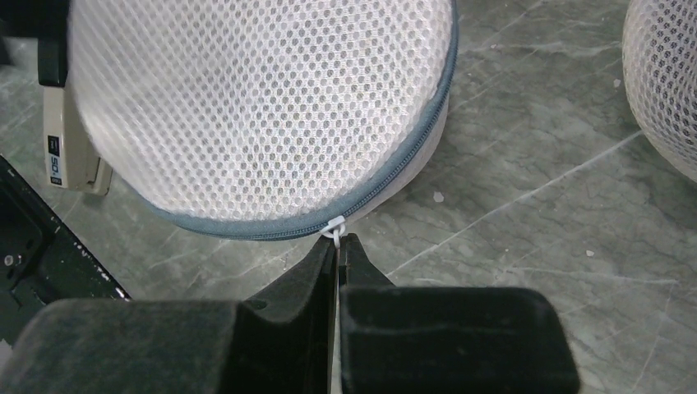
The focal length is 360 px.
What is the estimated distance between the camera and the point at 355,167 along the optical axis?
0.127 m

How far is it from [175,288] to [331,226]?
0.229 m

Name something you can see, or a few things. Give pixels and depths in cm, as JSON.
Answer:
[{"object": "grey zip", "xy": [247, 232], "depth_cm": 13.1}]

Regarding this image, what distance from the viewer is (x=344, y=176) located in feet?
0.421

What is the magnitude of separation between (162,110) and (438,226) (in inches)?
6.96

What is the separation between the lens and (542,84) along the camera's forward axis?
0.233m

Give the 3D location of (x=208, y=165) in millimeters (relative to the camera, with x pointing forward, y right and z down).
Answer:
(139, -57, -12)

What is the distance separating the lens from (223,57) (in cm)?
14.3

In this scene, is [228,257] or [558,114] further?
[228,257]

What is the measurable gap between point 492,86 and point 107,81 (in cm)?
21.9

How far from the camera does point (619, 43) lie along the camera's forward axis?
0.223 metres

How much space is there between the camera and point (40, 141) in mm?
346

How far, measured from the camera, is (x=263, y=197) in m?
0.132

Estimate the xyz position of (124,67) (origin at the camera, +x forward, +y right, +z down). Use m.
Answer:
(0.144, -0.094, -0.052)

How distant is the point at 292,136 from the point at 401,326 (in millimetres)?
111

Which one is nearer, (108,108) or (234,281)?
(108,108)

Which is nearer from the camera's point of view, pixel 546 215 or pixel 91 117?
pixel 91 117

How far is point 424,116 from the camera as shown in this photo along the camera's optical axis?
125mm
